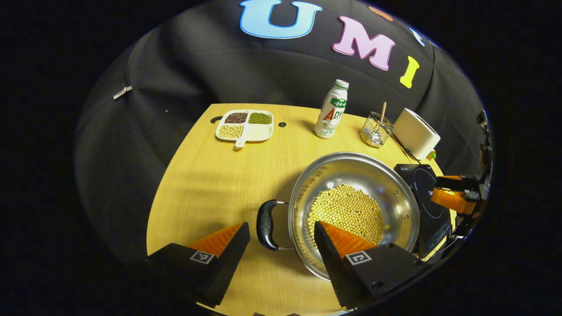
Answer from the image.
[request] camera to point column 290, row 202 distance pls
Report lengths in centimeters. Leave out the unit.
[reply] 18.2
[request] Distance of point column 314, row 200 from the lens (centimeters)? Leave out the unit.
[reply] 26.0
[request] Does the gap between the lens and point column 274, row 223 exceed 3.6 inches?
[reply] Yes.
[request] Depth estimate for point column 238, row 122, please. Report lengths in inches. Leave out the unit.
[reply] 15.4
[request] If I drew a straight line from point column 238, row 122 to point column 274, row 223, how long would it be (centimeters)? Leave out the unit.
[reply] 32.4
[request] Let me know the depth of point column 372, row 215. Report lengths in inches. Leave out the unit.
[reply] 9.6
